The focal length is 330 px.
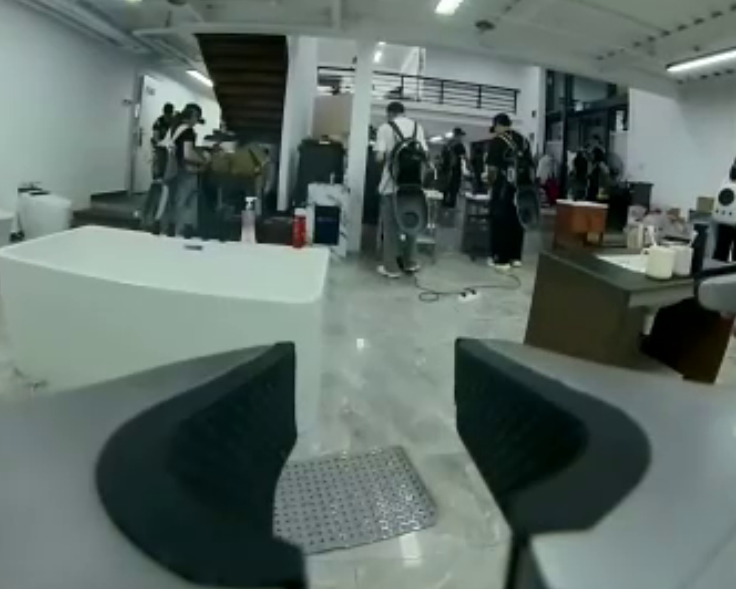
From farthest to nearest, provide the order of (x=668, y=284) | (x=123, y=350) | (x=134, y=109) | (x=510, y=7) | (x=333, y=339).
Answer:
(x=134, y=109), (x=510, y=7), (x=333, y=339), (x=123, y=350), (x=668, y=284)

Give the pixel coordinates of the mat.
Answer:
(353, 497)

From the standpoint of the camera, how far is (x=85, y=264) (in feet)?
3.732

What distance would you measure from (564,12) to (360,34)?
7.828ft

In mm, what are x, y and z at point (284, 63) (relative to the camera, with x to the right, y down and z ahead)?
(-1246, -3196, 3894)

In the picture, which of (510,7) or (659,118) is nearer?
(510,7)

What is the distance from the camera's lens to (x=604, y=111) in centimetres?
452.7

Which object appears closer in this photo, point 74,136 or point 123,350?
point 123,350

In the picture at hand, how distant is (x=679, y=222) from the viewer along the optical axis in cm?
401.3

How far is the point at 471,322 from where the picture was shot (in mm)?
2394

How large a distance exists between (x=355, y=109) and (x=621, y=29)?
3.374m

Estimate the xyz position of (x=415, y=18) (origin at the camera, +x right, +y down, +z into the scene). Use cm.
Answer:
(55.7, -315.4, 296.9)

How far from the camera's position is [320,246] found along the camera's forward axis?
3567 mm

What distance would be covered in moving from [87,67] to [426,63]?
5043 millimetres

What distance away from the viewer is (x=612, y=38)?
2.662 meters

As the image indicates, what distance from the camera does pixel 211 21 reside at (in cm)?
289.7

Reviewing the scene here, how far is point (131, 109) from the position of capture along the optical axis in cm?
399.3

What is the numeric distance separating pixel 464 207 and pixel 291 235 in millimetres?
2248
